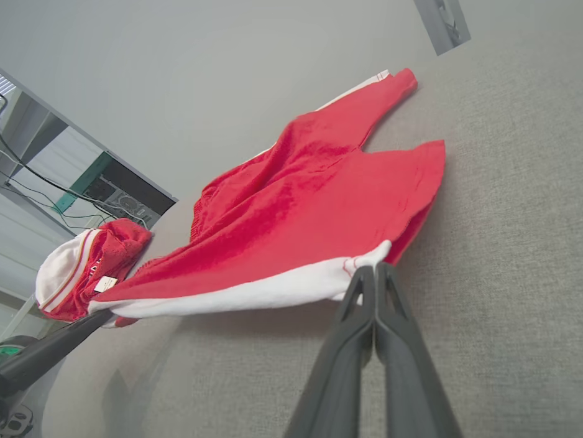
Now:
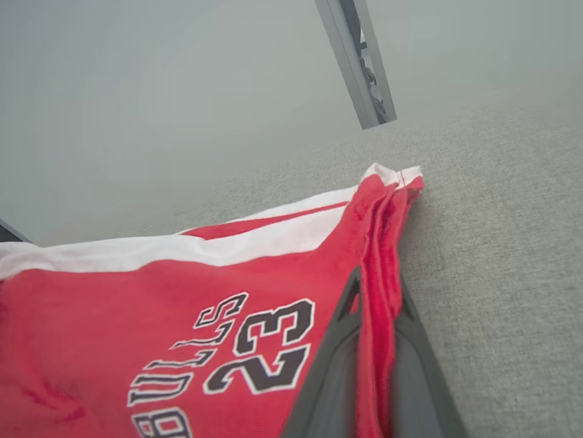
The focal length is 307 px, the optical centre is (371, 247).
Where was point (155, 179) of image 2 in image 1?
[265, 136]
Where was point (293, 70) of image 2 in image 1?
[373, 16]
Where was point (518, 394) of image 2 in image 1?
[556, 178]
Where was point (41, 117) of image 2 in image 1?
[178, 95]
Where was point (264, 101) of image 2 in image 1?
[349, 51]
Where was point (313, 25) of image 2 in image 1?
out of view
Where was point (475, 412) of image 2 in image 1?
[530, 190]
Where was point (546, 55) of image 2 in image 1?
out of view
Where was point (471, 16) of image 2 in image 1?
out of view
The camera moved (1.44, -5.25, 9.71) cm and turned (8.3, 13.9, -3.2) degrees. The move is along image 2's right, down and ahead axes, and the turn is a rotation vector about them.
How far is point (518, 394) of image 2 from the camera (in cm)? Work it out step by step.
Same point in image 1: (556, 178)
Lens distortion: small
Without the rotation = (556, 178) rotated by (-8.3, -13.9, 3.2) degrees = (465, 236)
Shift in y = 236 − 394 = -158 px
Pixels from centre = 236 − 247 = -11 px
Depth = (focal length × move down − pixels from centre × move ahead) / shift = (307 × (-5.25) − (-11) × 9.71) / (-158) = (-1611.75 − (-106.81)) / (-158) = -1504.94 / (-158) = 9.5 cm
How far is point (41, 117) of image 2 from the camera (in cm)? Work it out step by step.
Same point in image 1: (178, 95)
Lens distortion: too large to triangulate
Depth by eye ≈ 57.9 cm
